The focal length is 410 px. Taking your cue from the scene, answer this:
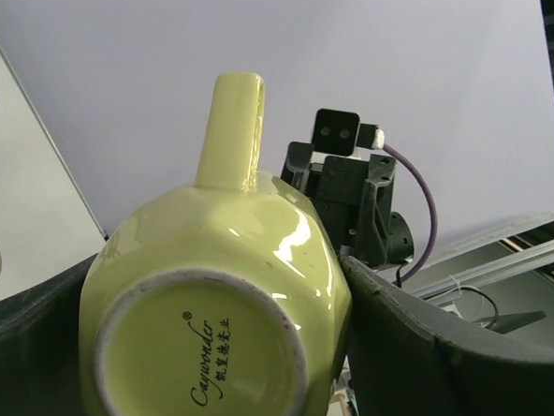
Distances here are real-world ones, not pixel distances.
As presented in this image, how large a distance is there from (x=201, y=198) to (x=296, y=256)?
0.028 meters

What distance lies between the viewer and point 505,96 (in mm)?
841

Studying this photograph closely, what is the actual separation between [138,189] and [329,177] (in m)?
0.542

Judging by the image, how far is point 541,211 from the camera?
934 millimetres

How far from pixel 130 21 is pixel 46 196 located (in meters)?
0.343

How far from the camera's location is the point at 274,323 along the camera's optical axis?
0.082 meters

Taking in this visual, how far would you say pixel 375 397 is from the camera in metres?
0.106

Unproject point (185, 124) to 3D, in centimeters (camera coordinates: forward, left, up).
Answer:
(76.7, 17.6, 16.0)

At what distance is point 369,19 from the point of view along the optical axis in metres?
0.763

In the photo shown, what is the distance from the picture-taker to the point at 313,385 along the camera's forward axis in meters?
0.086

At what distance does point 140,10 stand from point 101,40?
8.9cm

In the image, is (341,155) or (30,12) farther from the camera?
(30,12)

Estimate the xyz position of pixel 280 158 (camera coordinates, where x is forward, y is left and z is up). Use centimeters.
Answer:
(81.2, -0.5, 9.7)

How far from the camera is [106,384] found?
82mm

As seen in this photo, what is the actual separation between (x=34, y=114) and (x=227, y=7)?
1.306ft

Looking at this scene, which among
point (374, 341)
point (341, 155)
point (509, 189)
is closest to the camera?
point (374, 341)

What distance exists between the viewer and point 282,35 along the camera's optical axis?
0.739 metres

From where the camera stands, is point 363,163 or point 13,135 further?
point 13,135

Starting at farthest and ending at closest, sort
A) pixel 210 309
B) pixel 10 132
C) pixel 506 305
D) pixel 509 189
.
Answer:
pixel 506 305 > pixel 509 189 > pixel 10 132 > pixel 210 309

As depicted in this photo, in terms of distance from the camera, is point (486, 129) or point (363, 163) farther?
point (486, 129)

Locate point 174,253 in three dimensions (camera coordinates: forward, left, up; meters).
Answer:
(0.082, 0.021, -0.009)

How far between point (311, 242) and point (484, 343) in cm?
4.4

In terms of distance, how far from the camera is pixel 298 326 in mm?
83
